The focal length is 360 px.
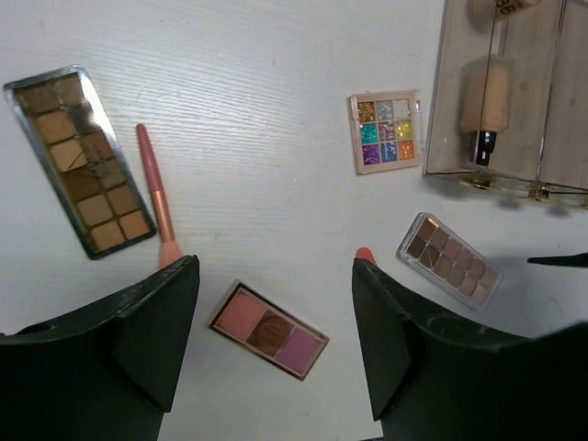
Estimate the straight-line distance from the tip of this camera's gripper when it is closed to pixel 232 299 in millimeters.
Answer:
163

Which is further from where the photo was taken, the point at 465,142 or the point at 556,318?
the point at 556,318

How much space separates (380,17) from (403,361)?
0.33 meters

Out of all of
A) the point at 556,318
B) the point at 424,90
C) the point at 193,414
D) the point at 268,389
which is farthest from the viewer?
the point at 556,318

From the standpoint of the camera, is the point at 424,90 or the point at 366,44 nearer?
the point at 366,44

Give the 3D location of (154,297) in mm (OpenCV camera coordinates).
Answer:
(-37, 21, 102)

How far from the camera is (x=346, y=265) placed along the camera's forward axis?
33.8 cm

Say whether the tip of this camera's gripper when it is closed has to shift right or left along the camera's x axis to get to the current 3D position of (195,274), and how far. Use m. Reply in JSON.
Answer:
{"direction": "left", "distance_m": 0.032}

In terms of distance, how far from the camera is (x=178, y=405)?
0.30 meters

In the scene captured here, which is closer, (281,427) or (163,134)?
(163,134)

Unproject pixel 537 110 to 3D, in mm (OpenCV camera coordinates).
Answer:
(279, -127, 399)

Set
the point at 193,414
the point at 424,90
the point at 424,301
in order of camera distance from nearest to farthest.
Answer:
the point at 424,301
the point at 193,414
the point at 424,90

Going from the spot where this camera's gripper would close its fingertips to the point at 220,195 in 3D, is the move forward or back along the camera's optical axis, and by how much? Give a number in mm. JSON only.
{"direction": "forward", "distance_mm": 145}

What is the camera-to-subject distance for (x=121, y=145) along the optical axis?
0.27 metres

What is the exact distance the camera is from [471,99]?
0.35m

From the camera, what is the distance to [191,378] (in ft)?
0.99

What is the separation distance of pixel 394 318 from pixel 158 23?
0.911ft

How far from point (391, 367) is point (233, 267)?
0.736 ft

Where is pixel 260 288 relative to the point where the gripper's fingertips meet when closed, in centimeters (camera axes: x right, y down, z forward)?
(-1.8, 3.9, 16.3)

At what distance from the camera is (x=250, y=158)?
300mm

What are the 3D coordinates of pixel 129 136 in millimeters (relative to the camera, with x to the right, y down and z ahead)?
(-118, -66, 268)

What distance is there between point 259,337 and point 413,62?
0.959ft

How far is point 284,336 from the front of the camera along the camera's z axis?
0.32m

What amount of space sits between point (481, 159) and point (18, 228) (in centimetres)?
39.4

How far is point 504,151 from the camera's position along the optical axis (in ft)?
1.28

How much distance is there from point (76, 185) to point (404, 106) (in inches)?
11.29

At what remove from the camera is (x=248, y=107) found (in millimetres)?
295
